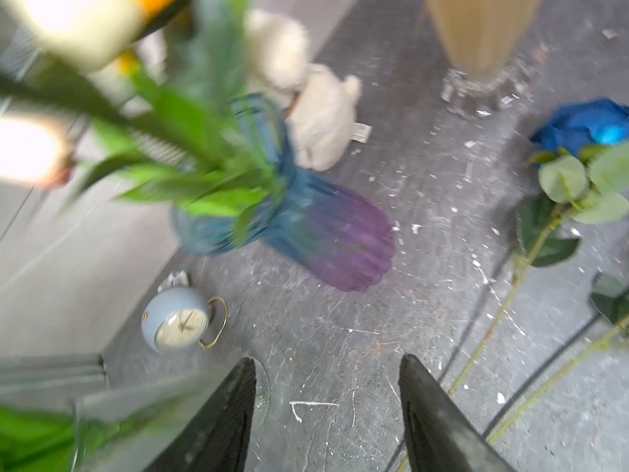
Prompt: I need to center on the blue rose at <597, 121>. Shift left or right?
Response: right

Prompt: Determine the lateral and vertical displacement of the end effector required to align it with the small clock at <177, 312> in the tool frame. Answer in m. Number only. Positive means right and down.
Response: (-0.211, 0.187)

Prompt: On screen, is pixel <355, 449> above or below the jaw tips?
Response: below

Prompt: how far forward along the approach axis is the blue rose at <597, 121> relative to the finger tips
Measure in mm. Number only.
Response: 161

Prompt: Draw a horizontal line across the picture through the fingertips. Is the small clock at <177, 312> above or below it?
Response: above

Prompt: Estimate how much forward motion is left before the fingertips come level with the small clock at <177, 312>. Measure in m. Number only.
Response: 0.222

